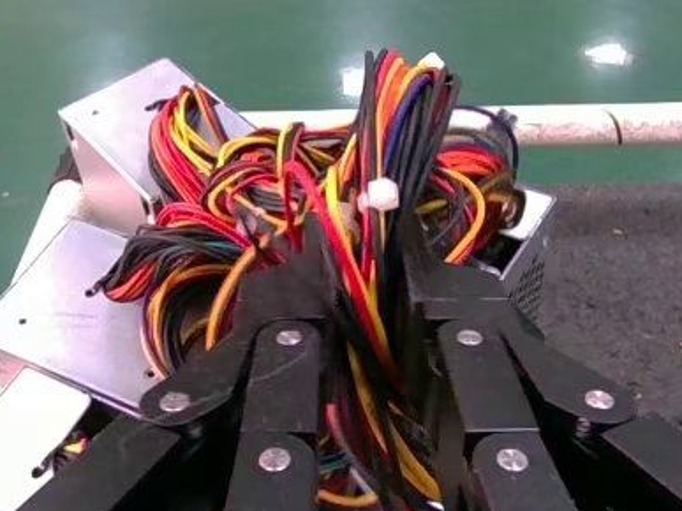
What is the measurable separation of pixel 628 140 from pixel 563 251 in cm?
8.2

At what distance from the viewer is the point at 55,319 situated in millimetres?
281

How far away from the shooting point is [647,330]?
1.484 feet

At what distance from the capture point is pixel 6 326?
278 mm

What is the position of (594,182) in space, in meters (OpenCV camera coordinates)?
(0.181, -0.053, 0.556)

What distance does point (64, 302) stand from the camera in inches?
11.26

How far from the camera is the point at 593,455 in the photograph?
0.10 m

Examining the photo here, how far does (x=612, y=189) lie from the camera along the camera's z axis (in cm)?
54.5

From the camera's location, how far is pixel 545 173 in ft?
1.86

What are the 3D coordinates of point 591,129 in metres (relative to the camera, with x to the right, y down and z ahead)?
(0.157, -0.080, 0.490)

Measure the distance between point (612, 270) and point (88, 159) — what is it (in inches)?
12.60

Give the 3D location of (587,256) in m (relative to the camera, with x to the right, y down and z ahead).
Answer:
(0.157, 0.000, 0.497)

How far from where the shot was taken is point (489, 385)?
4.09 inches

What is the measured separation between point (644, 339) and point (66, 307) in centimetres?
32.2

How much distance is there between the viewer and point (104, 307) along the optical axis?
0.936 feet

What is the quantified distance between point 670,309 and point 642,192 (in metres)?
0.11
